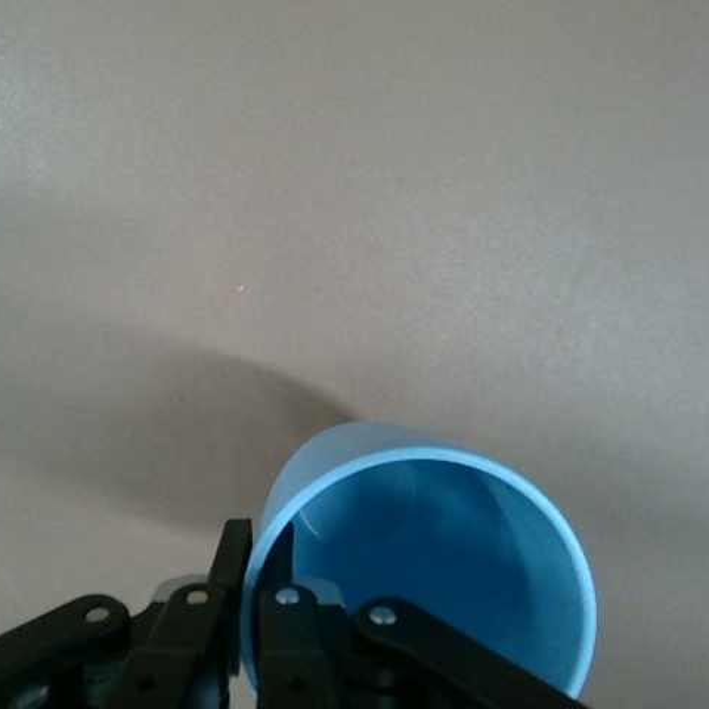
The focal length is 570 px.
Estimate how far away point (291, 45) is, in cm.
20.6
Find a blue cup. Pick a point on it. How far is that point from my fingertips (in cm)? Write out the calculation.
Where the fingertips would meet: pixel (256, 577), depth: about 16.4 cm
Blue cup: pixel (436, 562), depth: about 18.9 cm
Ahead = object depth - fingertip depth = 18.9 - 16.4 = 2.5 cm
Right of the fingertips: about 5.8 cm
Down from the fingertips: about 0.4 cm
Distance = sqrt(ahead^2 + right^2 + down^2) = sqrt(2.5^2 + 5.8^2 + 0.4^2) = 6.3 cm
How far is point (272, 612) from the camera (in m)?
0.117
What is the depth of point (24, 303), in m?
0.216
